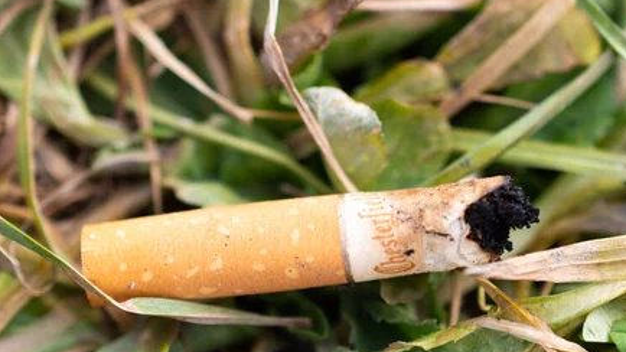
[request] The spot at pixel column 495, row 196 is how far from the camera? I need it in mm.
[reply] Approximately 93 millimetres.
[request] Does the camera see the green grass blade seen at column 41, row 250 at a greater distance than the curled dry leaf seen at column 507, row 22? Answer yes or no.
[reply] No
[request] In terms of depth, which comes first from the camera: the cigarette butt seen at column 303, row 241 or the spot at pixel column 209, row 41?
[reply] The cigarette butt seen at column 303, row 241 sits closer.
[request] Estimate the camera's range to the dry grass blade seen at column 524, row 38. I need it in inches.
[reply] 5 inches.
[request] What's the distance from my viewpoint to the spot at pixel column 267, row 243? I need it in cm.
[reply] It's about 10 centimetres away.
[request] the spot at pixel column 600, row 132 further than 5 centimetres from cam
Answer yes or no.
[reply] Yes
